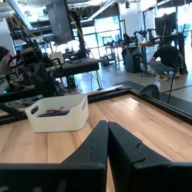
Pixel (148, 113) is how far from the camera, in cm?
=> about 58.7 centimeters
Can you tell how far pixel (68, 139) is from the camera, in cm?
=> about 50.3 centimeters
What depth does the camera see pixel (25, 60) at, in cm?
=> about 56.8 centimeters
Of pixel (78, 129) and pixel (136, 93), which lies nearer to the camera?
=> pixel (78, 129)
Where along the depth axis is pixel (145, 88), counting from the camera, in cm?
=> about 73.3 centimeters
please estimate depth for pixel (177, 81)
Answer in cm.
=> about 364.7 centimeters
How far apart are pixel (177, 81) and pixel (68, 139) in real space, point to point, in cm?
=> about 364.4 centimeters
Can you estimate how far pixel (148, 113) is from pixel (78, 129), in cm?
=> about 24.0 centimeters
